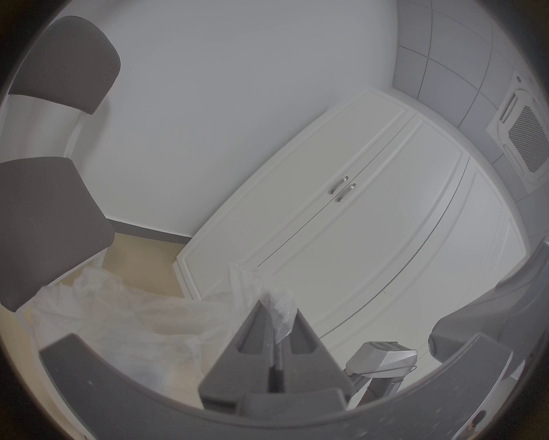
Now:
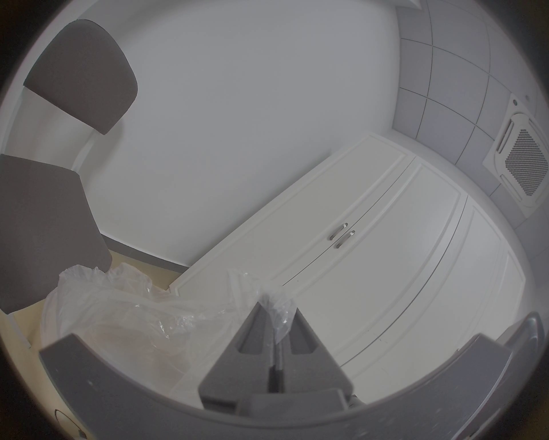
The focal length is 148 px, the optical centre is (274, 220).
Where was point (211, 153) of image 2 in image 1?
[202, 116]
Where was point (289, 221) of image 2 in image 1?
[288, 178]
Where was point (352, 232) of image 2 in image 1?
[353, 185]
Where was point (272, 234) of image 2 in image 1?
[272, 192]
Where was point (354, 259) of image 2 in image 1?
[356, 212]
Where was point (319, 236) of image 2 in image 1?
[320, 190]
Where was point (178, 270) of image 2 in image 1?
[182, 242]
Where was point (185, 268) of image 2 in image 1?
[188, 239]
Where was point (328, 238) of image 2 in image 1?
[329, 192]
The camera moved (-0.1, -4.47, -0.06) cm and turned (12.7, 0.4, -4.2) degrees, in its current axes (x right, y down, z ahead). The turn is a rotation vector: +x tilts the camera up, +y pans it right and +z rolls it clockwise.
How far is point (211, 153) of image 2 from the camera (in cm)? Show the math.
Same point in image 1: (202, 116)
Lens distortion: too large to triangulate
Estimated depth ≈ 65.0 cm
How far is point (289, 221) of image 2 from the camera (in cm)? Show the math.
Same point in image 1: (288, 178)
Lens distortion: small
With the camera's turn undone = (288, 178) rotated by (-12.7, -0.4, 4.2) degrees = (288, 213)
Disparity in y = 213 - 221 = -8 px, too small to triangulate
Estimated depth ≈ 72.6 cm
